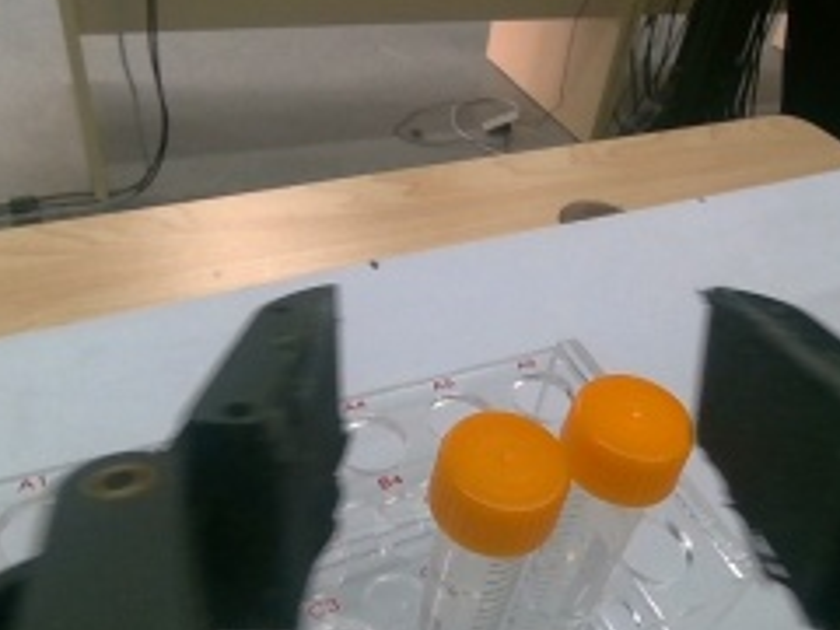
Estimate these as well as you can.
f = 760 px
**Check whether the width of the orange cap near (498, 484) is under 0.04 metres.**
Yes

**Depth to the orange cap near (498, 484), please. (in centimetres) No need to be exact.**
11

